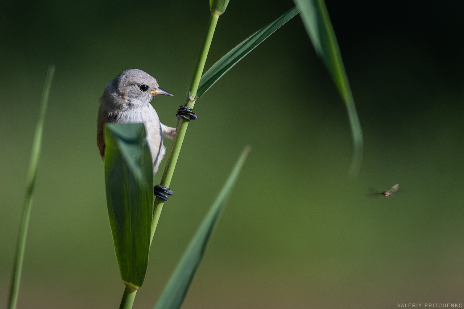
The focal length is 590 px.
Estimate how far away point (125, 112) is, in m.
0.357
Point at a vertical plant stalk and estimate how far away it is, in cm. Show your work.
Pixel: (183, 122)
Edges: (150, 242), (215, 11)
Apparent span = sqrt((215 - 150)^2 + (242 - 11)^2) = 240 px
Real span: about 10.0 cm
Distance = focal length * real span / apparent span = 590 * 10.0 / 240 = 24.6 cm
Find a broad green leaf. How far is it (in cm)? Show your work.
Pixel: (130, 197)
Edges: (125, 123), (135, 287)
Apparent span = sqrt((135 - 125)^2 + (287 - 123)^2) = 164 px
Real span: about 6.3 cm
Distance = focal length * real span / apparent span = 590 * 6.3 / 164 = 22.7 cm
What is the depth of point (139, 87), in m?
0.359
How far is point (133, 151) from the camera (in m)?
0.210
